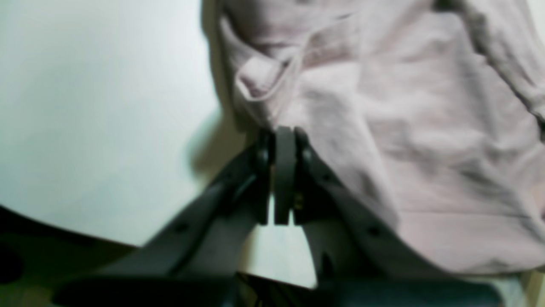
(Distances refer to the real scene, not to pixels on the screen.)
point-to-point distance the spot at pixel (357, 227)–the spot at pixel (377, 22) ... 6.2 inches
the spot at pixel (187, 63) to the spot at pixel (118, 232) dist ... 3.7 inches
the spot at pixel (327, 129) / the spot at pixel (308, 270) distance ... 3.8 inches
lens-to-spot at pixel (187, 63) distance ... 4.9 inches
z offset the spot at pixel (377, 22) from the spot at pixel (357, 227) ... 3.9 inches
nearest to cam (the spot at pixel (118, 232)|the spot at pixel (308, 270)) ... the spot at pixel (118, 232)
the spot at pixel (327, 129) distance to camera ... 5.7 inches
